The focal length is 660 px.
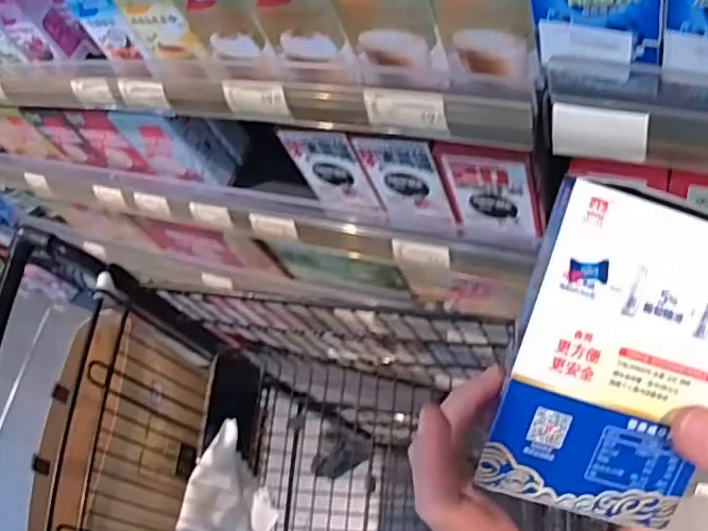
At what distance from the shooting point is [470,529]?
238 millimetres

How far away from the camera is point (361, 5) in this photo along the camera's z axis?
1.411 feet

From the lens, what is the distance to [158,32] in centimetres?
54.2

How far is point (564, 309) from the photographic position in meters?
0.217

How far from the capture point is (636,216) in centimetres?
20.5
